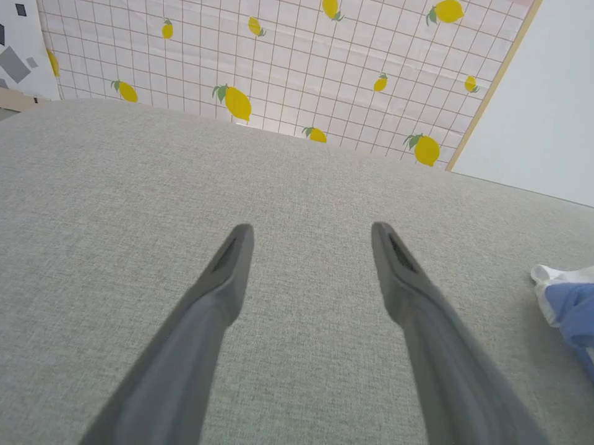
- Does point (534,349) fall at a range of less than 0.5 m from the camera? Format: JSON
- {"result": true}
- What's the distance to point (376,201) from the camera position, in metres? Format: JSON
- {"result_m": 0.31}
